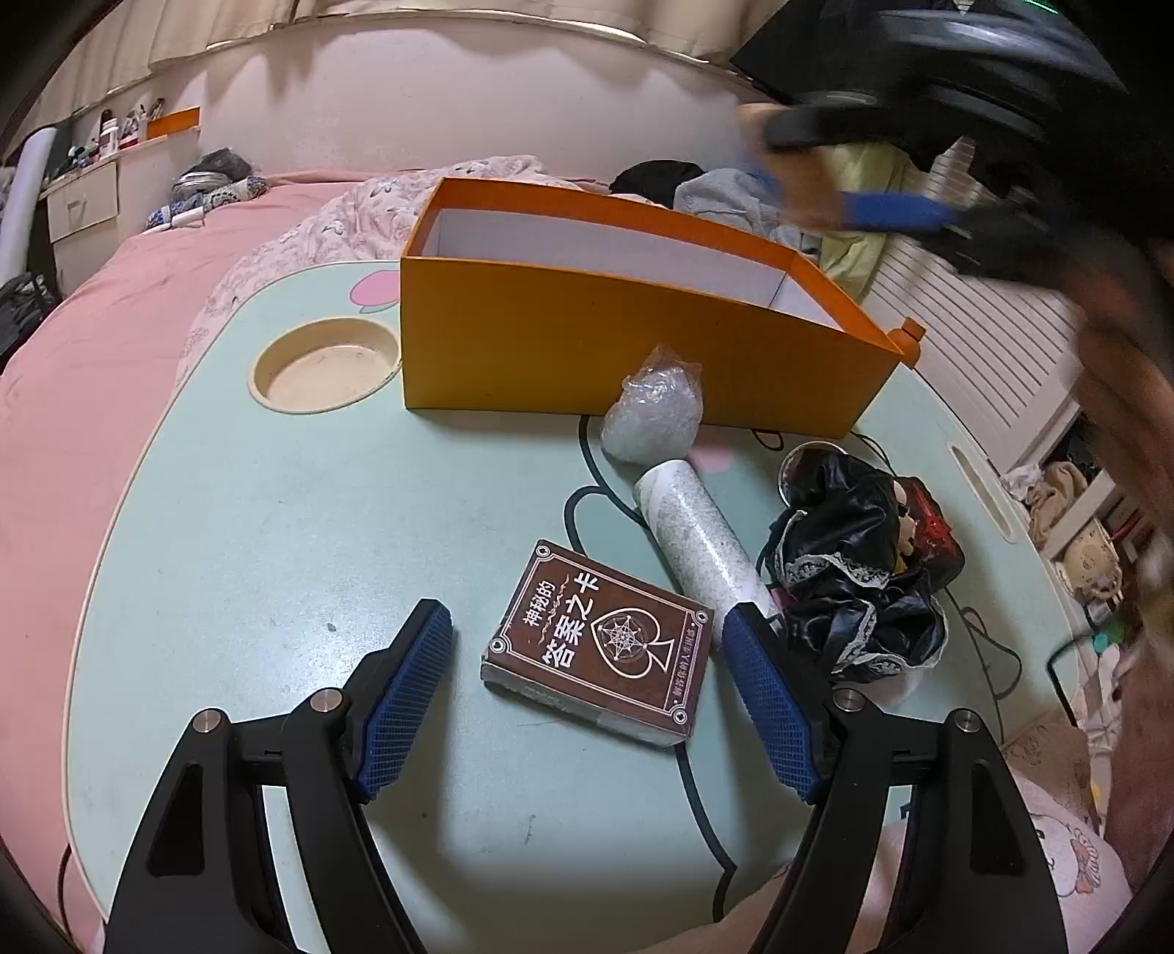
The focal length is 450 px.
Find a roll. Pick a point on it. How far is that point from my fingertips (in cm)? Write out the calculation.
Where the fingertips would meet: at (583, 610), depth ~ 13.1 cm
Roll: at (703, 551), depth ~ 13.4 cm
Forward = object depth - fingertip depth = 13.4 - 13.1 = 0.3 cm
Right of the fingertips ~ 3.7 cm
Down from the fingertips ~ -1.7 cm
Straight-line distance = sqrt(forward**2 + right**2 + down**2) = sqrt(0.3**2 + 3.7**2 + (-1.7)**2) = 4.1 cm
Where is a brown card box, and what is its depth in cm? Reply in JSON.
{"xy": [588, 641], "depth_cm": 10.9}
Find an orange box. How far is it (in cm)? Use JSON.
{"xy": [536, 293], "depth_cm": 14.7}
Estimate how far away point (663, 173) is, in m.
1.024
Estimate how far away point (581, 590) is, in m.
0.119
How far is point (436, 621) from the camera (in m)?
0.106
